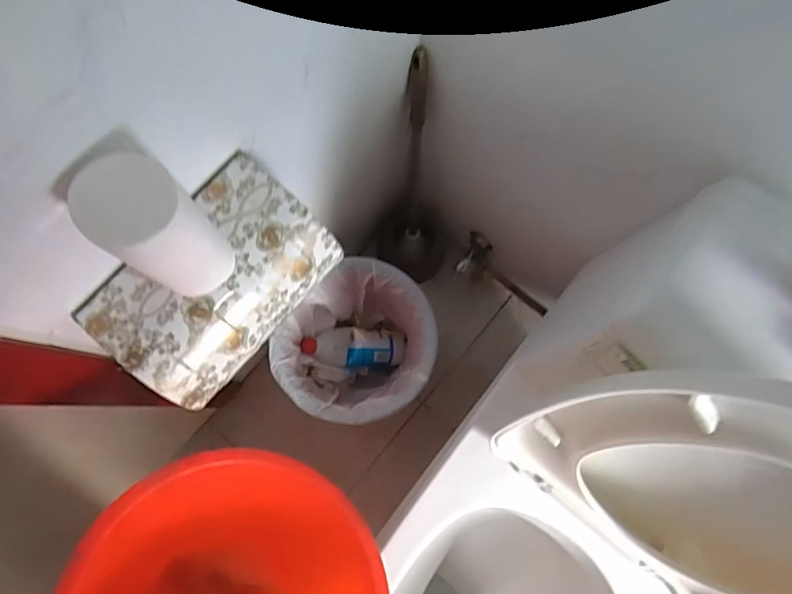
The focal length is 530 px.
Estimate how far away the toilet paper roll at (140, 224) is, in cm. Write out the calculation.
Endpoints: (87, 164), (213, 290)
Physical size: about 12.9 cm
Size in the image = sqrt((213 - 87)^2 + (290 - 164)^2) = 178 px
Depth = focal length * physical size / size in the image = 530 * 12.9 / 178 = 38.4 cm
